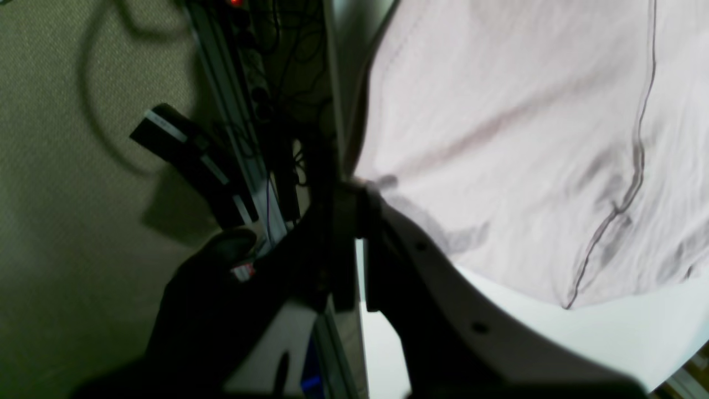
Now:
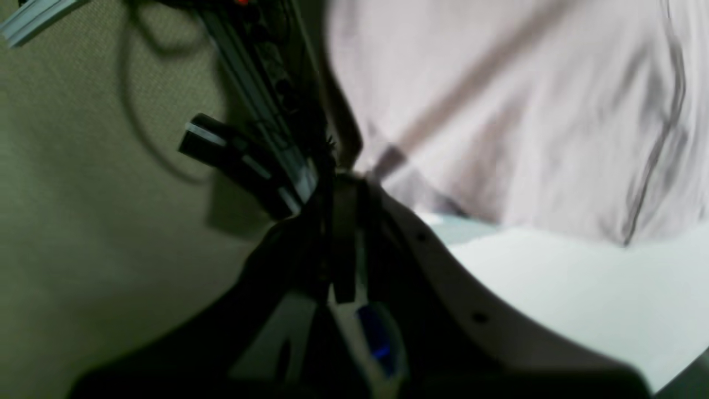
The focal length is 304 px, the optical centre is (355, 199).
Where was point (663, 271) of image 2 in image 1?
[580, 327]
